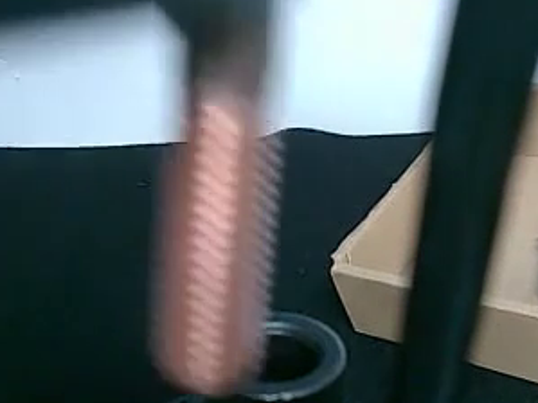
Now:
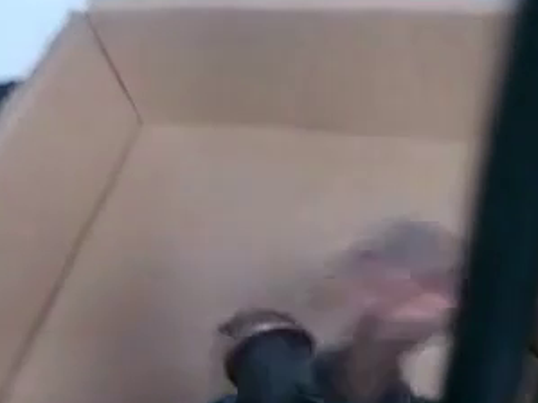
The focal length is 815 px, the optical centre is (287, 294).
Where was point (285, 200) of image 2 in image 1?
out of view
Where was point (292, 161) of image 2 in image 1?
out of view
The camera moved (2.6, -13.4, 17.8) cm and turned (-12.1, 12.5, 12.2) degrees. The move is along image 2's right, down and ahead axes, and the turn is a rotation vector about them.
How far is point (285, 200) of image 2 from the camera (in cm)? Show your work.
Same point in image 1: out of view, so can't triangulate
Depth by eye ≈ 23.1 cm
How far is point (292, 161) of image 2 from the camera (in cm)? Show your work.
Same point in image 1: out of view, so can't triangulate
Depth by eye ≈ 23.8 cm
